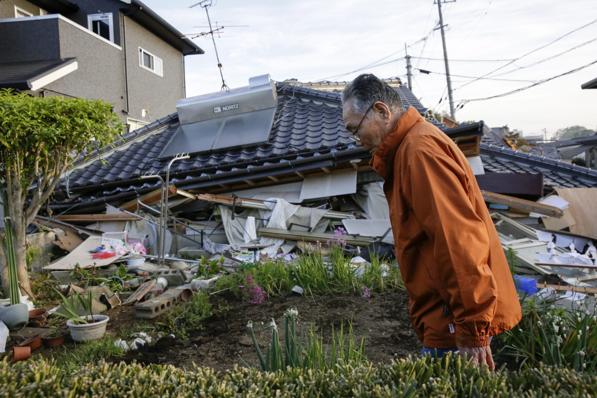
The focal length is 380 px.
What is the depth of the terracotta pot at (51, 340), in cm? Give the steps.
Edge pixels: (41, 339), (65, 337)
Real size ≈ 23.5 cm
Size in pixels = √((65 - 41)² + (339 - 337)²) = 24 px
Depth = focal length × real size / size in pixels = 380 × 23.5 / 24 = 372.1 cm
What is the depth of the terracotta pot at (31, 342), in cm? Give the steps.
Edge pixels: (19, 346), (40, 334)
Real size ≈ 22.5 cm
Size in pixels = √((40 - 19)² + (346 - 334)²) = 24 px
Depth = focal length × real size / size in pixels = 380 × 22.5 / 24 = 356.2 cm
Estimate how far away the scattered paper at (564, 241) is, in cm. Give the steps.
Edge pixels: (555, 240), (573, 240)
Real size ≈ 34.6 cm
Size in pixels = 573 - 555 = 18 px
Depth = focal length × real size / size in pixels = 380 × 34.6 / 18 = 730.4 cm
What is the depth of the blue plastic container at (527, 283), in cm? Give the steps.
Edge pixels: (514, 282), (537, 287)
Real size ≈ 22.0 cm
Size in pixels = √((537 - 514)² + (287 - 282)²) = 24 px
Depth = focal length × real size / size in pixels = 380 × 22.0 / 24 = 348.3 cm
